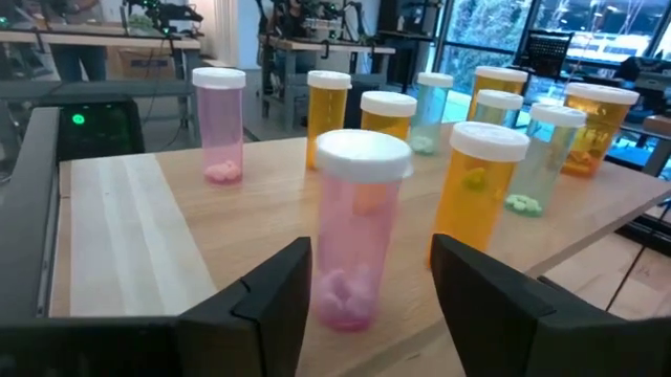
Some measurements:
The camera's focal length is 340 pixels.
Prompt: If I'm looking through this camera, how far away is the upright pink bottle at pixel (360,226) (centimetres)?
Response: roughly 10.4 cm

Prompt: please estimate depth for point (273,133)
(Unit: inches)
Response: roughly 121.9 in

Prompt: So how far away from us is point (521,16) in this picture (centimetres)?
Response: roughly 405.8 cm

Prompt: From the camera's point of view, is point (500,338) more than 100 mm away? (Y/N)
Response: N

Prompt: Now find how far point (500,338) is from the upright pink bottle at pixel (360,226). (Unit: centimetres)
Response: roughly 4.8 cm

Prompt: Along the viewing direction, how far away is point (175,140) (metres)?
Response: roughly 2.707 m

